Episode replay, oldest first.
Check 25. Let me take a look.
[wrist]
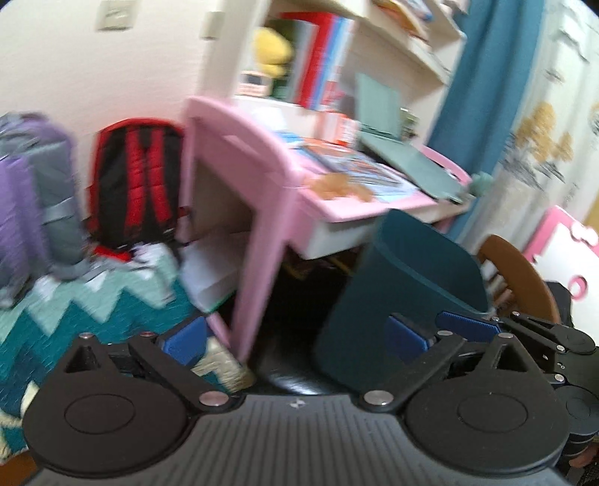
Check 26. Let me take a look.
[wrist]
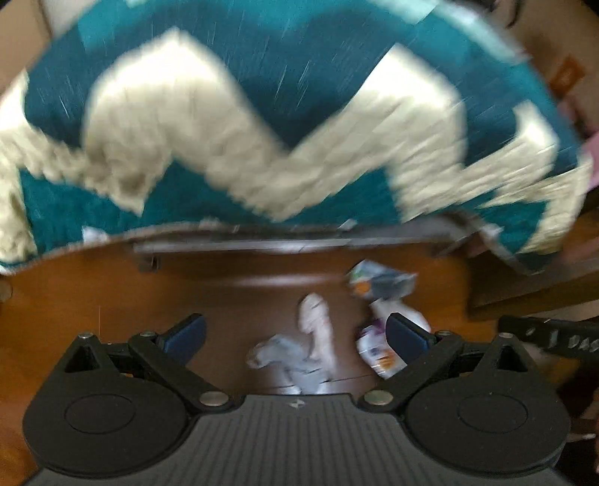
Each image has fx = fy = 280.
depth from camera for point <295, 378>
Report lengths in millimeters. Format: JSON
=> {"estimate_mm": 398}
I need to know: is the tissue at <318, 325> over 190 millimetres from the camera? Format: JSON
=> {"estimate": true}
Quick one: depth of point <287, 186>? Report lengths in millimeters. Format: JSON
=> {"estimate_mm": 207}
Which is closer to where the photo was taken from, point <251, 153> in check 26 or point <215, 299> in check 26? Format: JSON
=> {"estimate": "point <251, 153> in check 26"}
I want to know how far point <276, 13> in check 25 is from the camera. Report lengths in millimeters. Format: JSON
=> {"estimate_mm": 598}
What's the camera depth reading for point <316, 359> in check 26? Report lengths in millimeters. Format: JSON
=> {"estimate_mm": 418}
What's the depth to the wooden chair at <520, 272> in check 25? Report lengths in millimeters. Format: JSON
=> {"estimate_mm": 474}
